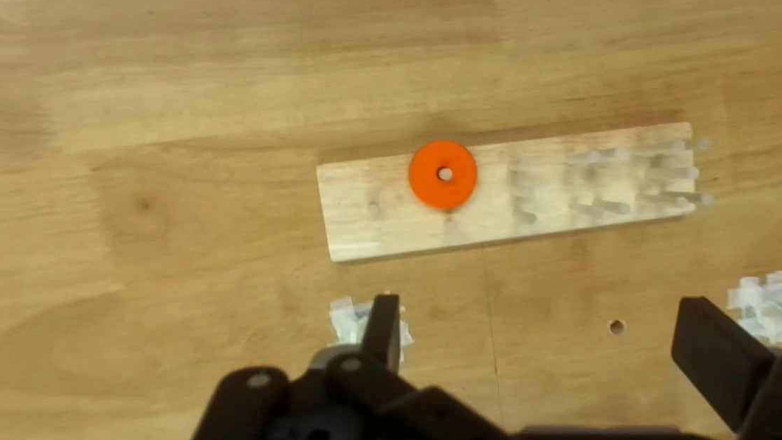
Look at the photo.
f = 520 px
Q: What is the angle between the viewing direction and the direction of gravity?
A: 5 deg
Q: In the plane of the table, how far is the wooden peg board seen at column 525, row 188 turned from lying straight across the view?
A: 7 deg
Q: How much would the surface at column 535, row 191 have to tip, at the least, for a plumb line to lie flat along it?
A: 89 deg
